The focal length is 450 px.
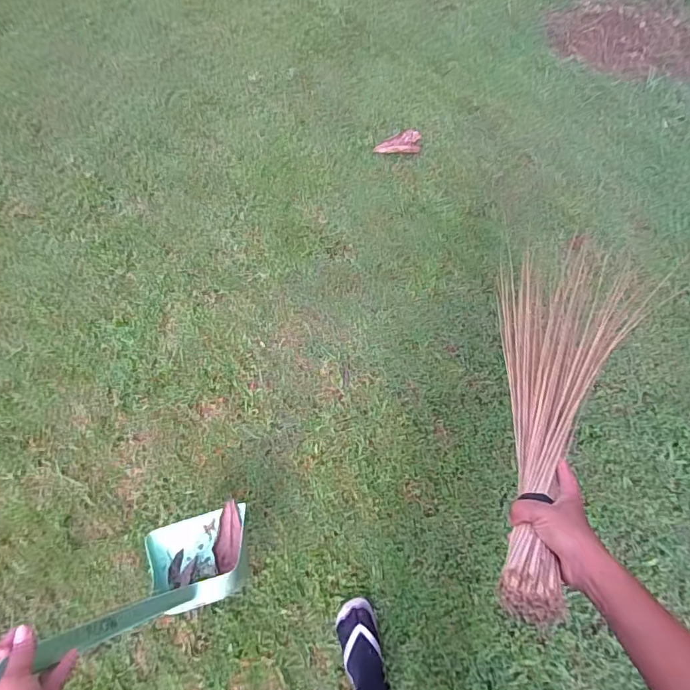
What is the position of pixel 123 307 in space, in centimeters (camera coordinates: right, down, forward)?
(-72.5, -12.2, 144.5)

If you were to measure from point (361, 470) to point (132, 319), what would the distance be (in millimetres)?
867

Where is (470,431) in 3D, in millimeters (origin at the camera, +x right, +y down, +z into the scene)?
(331, 229, 1209)

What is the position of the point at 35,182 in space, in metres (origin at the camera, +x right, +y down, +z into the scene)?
(-1.204, -0.630, 1.706)

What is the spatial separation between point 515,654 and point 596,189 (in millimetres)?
1389

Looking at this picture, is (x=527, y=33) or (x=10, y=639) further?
(x=527, y=33)

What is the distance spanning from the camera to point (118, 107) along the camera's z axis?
6.180 ft

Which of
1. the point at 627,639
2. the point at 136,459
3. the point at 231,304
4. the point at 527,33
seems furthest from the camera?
the point at 527,33

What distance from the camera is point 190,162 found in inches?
68.12

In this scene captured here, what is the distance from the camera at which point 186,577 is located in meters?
0.971

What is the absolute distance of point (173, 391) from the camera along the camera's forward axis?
132.0 cm

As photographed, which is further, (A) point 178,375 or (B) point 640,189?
(B) point 640,189

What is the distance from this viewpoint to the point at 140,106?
1.885 m

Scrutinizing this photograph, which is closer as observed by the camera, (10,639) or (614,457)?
(10,639)

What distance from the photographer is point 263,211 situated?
161.2 cm

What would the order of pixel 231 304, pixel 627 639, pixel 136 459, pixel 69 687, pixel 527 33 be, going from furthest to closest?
1. pixel 527 33
2. pixel 231 304
3. pixel 136 459
4. pixel 69 687
5. pixel 627 639

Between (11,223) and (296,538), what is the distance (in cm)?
150.3

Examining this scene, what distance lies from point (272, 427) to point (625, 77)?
197.5 centimetres

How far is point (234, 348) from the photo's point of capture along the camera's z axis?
4.498 ft

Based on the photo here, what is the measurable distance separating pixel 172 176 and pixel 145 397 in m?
0.884

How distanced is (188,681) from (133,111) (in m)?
2.025

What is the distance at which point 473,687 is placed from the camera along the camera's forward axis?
976 millimetres

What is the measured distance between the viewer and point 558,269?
1.440 metres
